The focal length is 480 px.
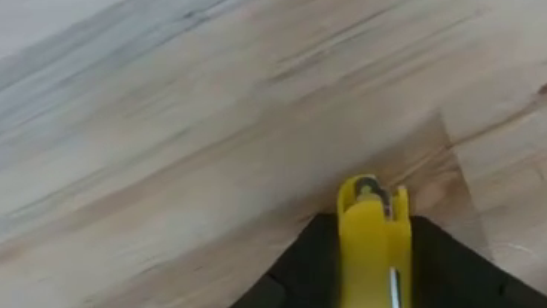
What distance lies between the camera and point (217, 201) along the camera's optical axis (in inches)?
4.13

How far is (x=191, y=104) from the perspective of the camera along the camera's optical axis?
9.9cm

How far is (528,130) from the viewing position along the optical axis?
0.314 feet

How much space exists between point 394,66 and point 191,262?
61 millimetres

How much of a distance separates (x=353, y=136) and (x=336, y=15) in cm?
2.4

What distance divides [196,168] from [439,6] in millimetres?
59

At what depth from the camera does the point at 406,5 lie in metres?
0.090

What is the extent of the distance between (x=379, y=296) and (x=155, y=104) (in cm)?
5.8

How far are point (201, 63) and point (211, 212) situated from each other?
0.104 feet

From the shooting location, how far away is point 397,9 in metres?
0.090

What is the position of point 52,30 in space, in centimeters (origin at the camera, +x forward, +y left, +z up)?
(9.6, 4.1, 2.3)

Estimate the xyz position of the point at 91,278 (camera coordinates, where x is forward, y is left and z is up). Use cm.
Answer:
(11.3, 4.0, -2.8)

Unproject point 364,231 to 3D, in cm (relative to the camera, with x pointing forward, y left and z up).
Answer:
(9.1, -1.8, -1.5)

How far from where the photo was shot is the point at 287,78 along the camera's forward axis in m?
0.096

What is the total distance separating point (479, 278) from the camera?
71 millimetres

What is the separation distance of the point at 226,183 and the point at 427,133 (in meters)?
0.043

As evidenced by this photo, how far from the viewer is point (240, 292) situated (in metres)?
0.112

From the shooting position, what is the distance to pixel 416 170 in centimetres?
10.0
